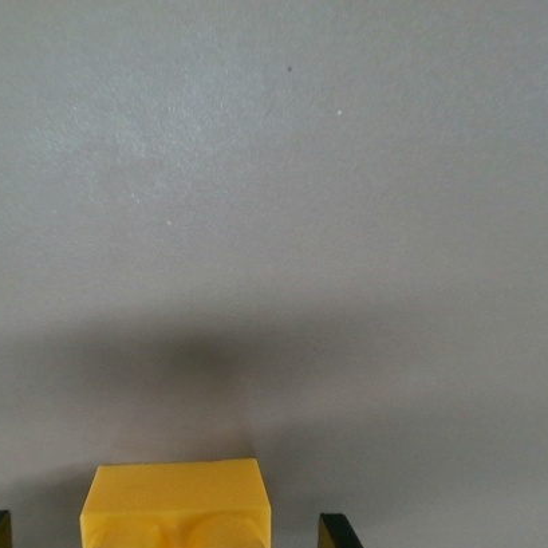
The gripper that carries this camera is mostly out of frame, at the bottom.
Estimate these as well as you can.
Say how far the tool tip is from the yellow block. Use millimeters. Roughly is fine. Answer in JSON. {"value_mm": 5}
